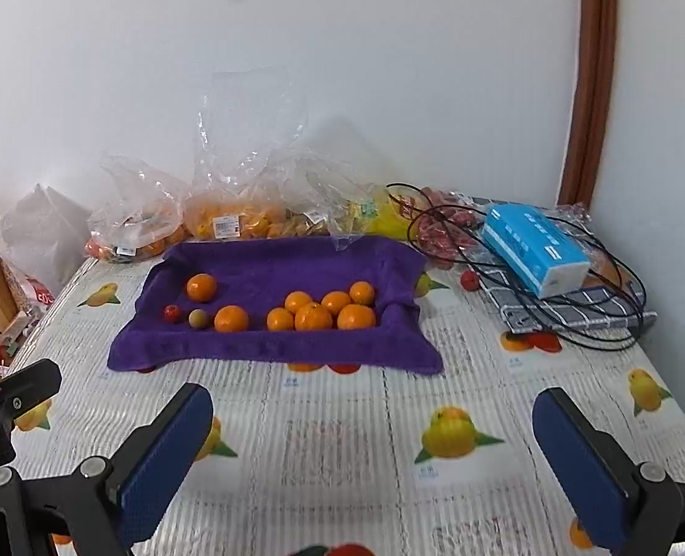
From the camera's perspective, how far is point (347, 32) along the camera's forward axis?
0.542 m

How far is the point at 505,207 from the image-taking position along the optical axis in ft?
1.719

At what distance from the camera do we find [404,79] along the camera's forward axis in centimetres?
58.7

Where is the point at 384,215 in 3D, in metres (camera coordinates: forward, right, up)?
(0.603, 0.067, 0.100)

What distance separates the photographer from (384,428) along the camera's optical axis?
337 millimetres

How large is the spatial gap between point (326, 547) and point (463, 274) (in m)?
0.385

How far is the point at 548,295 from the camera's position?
1.484 feet

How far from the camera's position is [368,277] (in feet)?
1.717

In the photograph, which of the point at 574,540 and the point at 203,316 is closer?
the point at 574,540

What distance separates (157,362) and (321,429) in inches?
8.39

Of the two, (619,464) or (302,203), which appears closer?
(619,464)

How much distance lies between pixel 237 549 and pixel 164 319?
1.012 feet

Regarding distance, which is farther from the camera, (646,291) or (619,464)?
(646,291)

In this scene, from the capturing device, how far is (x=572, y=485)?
74mm

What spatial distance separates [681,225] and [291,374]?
56.4 cm

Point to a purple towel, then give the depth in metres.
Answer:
(279,262), 0.568 metres

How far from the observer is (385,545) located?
0.241 m

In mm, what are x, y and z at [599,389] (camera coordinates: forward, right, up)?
(336, 282, -125)

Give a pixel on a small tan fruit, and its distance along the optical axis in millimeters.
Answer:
[197, 319], 449 millimeters
